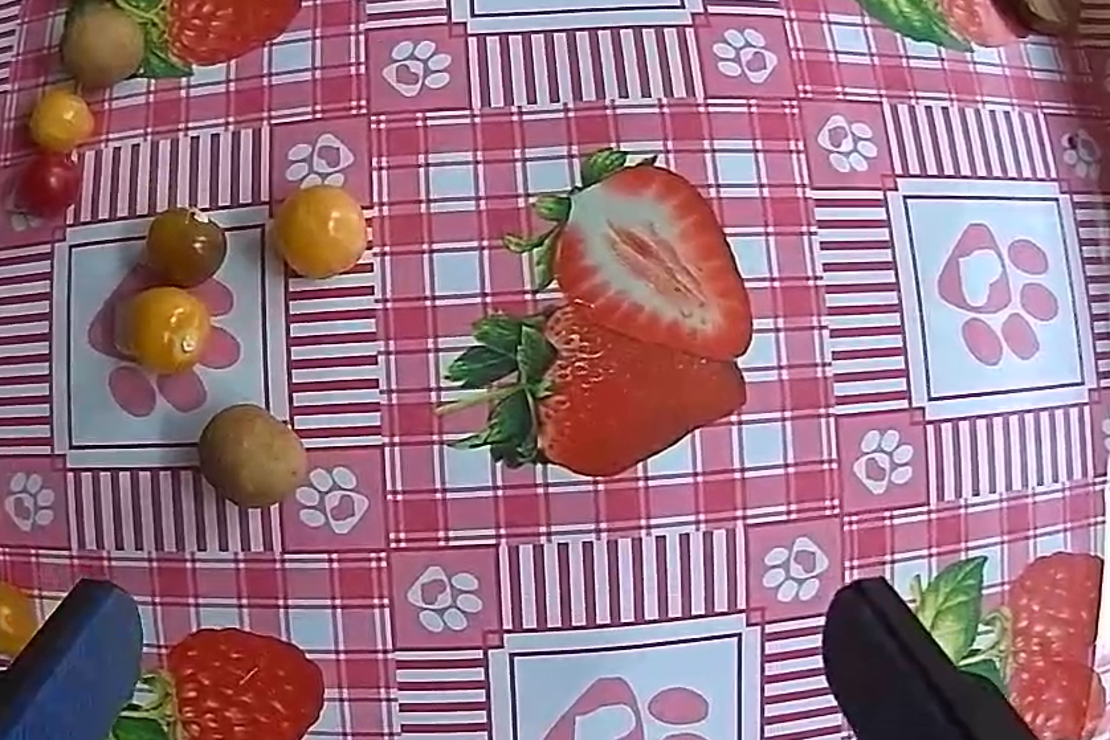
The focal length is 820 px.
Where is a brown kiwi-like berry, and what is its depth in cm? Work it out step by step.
Location: (251, 458)
Endpoints: (208, 423), (292, 490)
Apparent span = √((292 − 208)² + (490 − 423)²) = 107 px
True span ≈ 2.8 cm
Depth = focal length × true span / apparent span = 820 × 2.8 / 107 = 21.5 cm
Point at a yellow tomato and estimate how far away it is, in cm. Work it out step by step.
Location: (317, 232)
Endpoints: (278, 252), (361, 210)
Apparent span = √((361 − 278)² + (252 − 210)²) = 93 px
True span ≈ 2.5 cm
Depth = focal length × true span / apparent span = 820 × 2.5 / 93 = 22.0 cm
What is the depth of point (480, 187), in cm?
22.6
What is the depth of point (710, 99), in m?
0.224
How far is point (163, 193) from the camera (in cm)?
22.9
